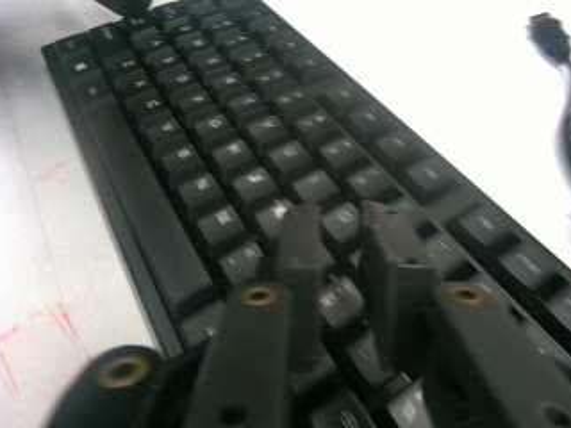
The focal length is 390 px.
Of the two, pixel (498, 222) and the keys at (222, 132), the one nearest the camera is pixel (498, 222).
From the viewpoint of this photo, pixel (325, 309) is 121 mm away.
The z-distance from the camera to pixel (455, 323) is 62 mm.
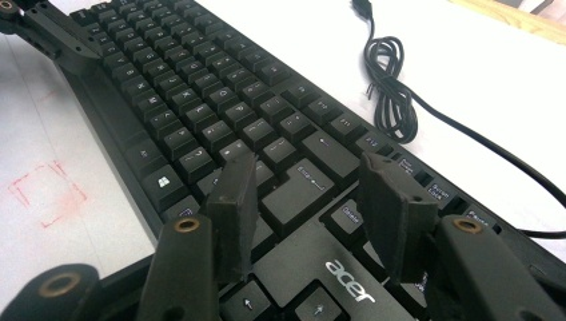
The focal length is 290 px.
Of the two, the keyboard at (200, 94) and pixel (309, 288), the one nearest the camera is pixel (309, 288).
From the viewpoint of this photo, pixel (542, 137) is 191 mm away.
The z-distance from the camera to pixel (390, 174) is 84 mm.
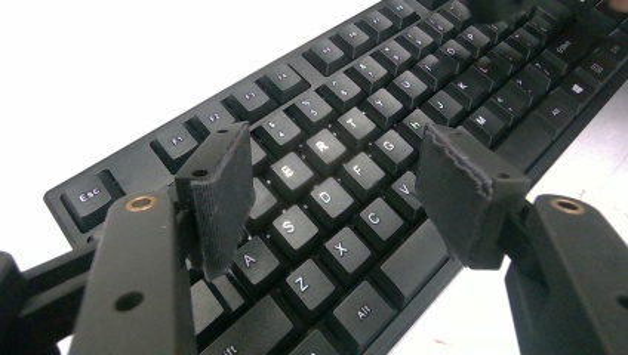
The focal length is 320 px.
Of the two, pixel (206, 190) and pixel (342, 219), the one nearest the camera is pixel (206, 190).
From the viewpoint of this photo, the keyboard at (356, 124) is 144 mm away.
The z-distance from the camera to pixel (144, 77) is 171 mm.
